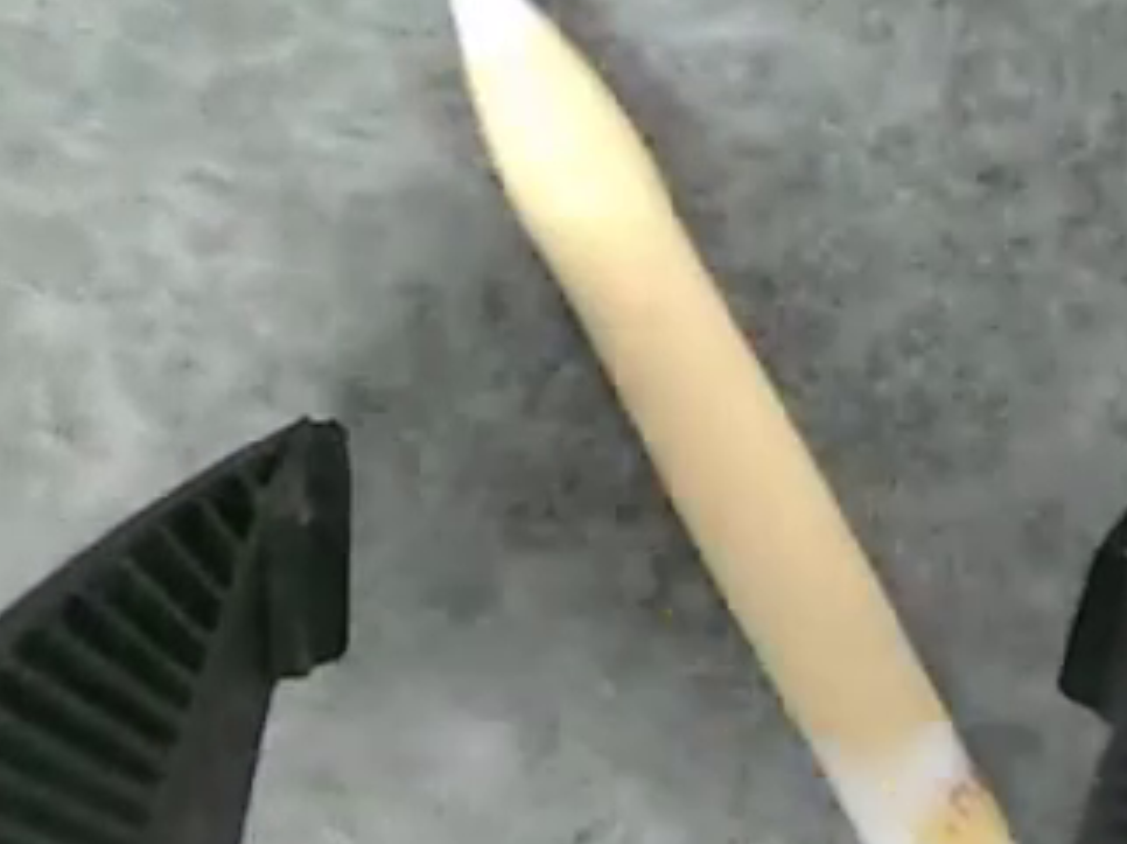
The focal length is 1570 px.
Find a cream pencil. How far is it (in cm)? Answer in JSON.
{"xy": [631, 271], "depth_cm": 12.1}
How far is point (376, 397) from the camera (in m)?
0.13
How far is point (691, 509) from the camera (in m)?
0.12
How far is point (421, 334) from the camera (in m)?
0.13
